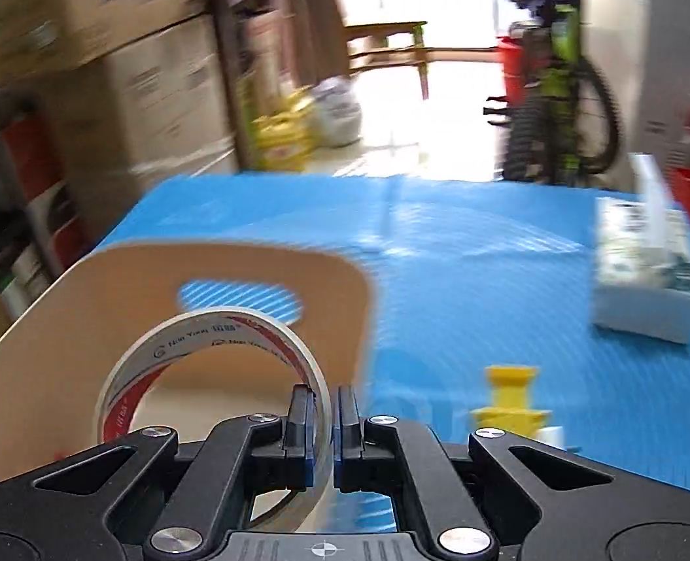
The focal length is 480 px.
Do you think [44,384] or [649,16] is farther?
[649,16]

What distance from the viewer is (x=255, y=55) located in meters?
1.45

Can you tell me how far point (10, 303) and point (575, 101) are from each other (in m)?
1.33

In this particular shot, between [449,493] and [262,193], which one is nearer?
[449,493]

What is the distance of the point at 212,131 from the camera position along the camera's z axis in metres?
1.21

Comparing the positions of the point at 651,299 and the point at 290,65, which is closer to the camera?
the point at 651,299

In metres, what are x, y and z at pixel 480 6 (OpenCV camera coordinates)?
(0.881, -1.751, 2.696)

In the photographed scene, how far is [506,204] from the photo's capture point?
0.51m

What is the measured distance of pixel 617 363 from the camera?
0.33 metres

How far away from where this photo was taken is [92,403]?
0.30 metres

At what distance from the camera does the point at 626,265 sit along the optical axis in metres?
0.33

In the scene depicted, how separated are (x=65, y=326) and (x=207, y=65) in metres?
1.04

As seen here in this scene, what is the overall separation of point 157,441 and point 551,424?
28.0 centimetres

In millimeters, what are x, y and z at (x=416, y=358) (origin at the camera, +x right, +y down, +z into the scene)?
(53, 57, 355)

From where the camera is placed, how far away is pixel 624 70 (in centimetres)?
126.2

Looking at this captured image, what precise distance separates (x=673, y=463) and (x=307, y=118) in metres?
1.72

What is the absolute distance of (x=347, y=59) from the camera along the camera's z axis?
1.91 meters
